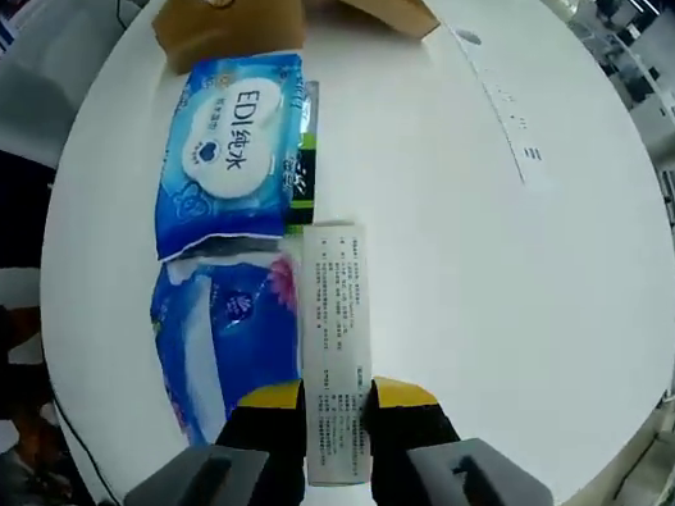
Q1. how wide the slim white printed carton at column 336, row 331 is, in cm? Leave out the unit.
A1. 2.8

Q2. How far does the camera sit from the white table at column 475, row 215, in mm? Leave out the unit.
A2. 206

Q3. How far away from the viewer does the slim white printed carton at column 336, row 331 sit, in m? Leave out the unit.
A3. 0.106

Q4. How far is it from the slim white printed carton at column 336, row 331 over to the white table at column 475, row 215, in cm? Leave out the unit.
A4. 16.9

